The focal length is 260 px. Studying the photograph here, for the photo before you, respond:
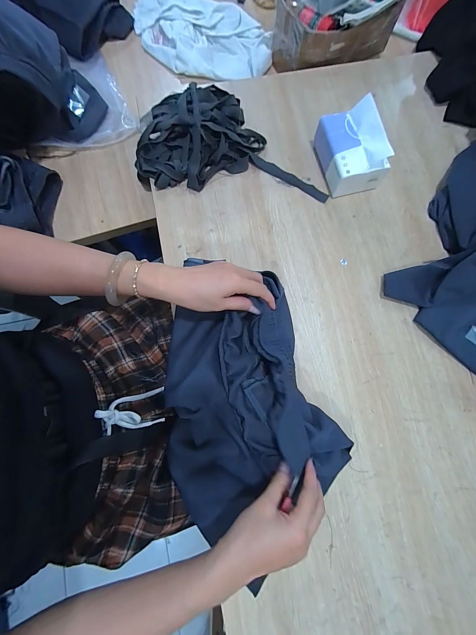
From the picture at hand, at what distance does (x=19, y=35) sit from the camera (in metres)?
0.371

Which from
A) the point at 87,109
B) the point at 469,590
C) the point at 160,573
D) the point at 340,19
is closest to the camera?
the point at 160,573

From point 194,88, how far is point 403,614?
830mm

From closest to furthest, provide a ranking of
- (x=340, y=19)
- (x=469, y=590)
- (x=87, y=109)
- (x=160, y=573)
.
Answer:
(x=160, y=573) → (x=469, y=590) → (x=340, y=19) → (x=87, y=109)

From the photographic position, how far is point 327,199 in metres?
0.459

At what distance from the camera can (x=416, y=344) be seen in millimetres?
415

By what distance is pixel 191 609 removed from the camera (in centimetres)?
24.9

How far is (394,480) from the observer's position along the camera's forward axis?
1.241 ft

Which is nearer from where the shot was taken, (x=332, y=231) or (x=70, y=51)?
(x=332, y=231)

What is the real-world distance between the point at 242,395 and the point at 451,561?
0.372 meters

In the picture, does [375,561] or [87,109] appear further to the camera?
[87,109]

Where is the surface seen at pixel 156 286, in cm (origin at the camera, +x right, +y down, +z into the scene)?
(-9.7, -3.7, 30.7)

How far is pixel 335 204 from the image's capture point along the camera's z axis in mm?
458

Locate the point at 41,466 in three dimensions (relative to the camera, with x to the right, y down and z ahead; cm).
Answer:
(-20.1, 15.1, 26.2)

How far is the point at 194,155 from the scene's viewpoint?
43.6 centimetres

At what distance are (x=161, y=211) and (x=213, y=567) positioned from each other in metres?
0.492

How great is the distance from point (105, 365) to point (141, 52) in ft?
2.227

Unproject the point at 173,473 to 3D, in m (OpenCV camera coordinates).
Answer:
(-0.092, 0.221, 0.364)

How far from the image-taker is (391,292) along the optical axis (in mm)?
426

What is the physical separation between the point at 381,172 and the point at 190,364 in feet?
1.431

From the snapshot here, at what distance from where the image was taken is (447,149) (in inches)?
19.15

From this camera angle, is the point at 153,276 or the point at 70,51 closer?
the point at 153,276

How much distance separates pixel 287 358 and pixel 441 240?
14.24 inches
